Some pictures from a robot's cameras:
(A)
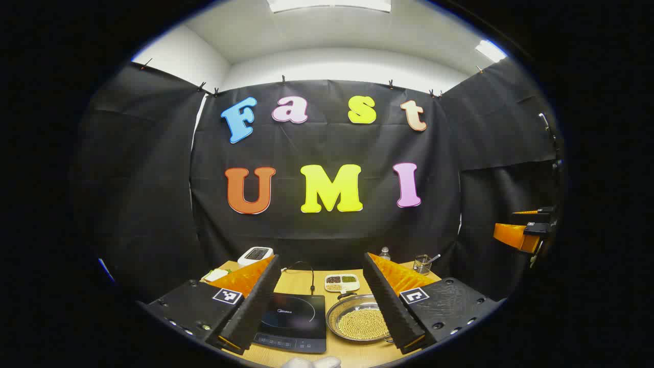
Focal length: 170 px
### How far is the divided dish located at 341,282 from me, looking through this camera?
The range from the camera to the divided dish located at 341,282 is 61.4 centimeters.

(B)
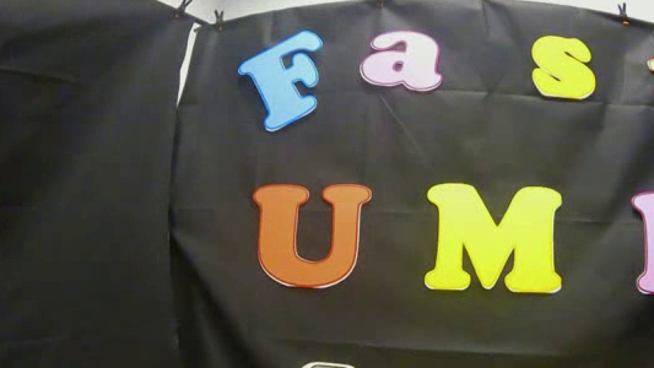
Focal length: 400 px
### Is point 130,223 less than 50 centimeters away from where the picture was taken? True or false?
False

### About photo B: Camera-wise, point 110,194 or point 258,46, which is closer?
Between point 110,194 and point 258,46, the one that comes first in depth is point 110,194.

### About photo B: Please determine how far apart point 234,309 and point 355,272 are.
The actual distance between point 234,309 and point 355,272 is close to 35.3 centimeters.

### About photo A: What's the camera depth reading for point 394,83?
The image puts point 394,83 at a depth of 98.8 centimeters.

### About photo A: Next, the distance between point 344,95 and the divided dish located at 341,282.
As the crow flies, point 344,95 to the divided dish located at 341,282 is 123.2 centimeters.

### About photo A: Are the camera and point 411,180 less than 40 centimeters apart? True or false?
False

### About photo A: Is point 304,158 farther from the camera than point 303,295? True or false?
True

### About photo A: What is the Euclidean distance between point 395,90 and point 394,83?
The straight-line distance between point 395,90 and point 394,83 is 12.1 centimeters.

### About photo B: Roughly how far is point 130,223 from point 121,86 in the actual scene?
The direct distance between point 130,223 and point 121,86 works out to 44.9 centimeters.

